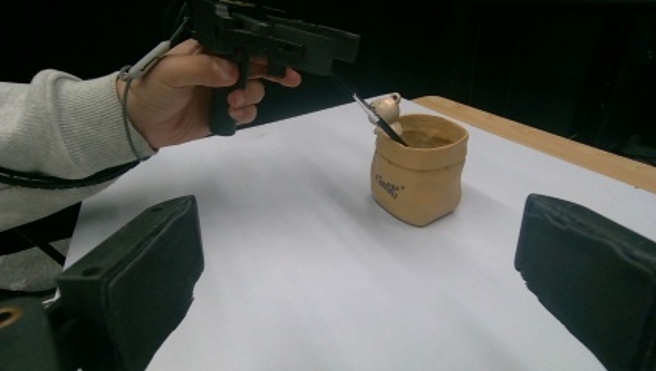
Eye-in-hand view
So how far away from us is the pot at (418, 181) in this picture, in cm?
~27.3 centimetres

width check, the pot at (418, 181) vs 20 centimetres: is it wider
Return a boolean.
false

